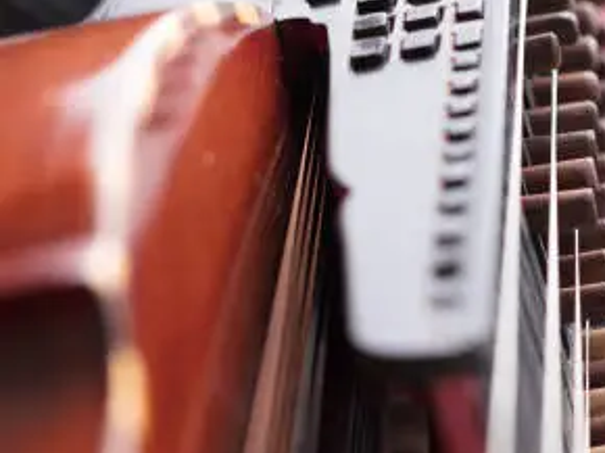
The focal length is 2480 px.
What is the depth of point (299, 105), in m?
0.960
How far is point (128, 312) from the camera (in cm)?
79.8
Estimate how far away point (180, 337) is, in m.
0.819
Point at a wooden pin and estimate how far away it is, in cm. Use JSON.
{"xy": [562, 147], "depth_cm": 102.3}
